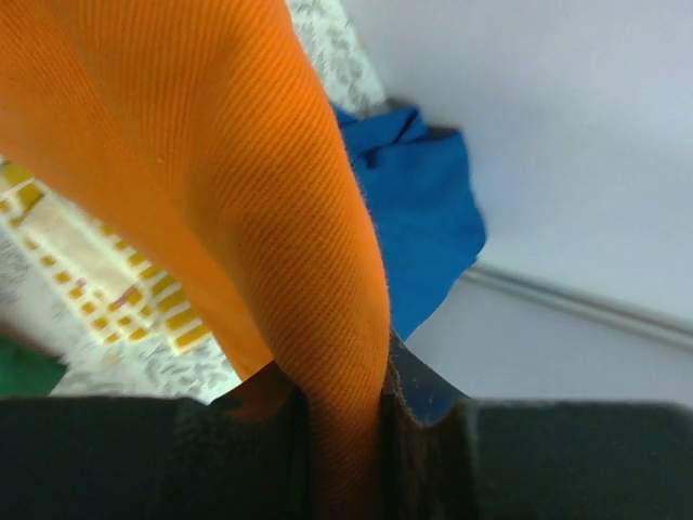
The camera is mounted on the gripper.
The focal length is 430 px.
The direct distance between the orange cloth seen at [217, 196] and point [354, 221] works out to 0.03 meters.
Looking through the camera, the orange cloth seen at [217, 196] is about 0.09 meters away.
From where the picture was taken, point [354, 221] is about 0.09 meters away.
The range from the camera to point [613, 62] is 0.31 meters.
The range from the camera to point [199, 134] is 0.09 meters.
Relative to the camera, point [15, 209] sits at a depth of 0.28 meters.
